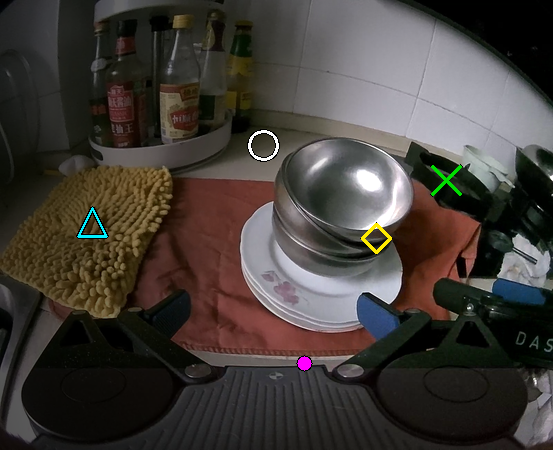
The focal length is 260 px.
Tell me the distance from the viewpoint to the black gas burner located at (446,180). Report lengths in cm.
approx. 38.4 cm
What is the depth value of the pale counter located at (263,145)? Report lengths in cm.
approx. 52.6 cm
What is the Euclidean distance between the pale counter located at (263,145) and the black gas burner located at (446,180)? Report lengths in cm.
approx. 37.3 cm
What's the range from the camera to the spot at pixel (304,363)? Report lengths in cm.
approx. 20.5 cm
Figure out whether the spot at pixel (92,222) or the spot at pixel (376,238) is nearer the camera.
the spot at pixel (376,238)
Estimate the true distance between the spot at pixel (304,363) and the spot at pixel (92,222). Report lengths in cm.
approx. 30.2 cm
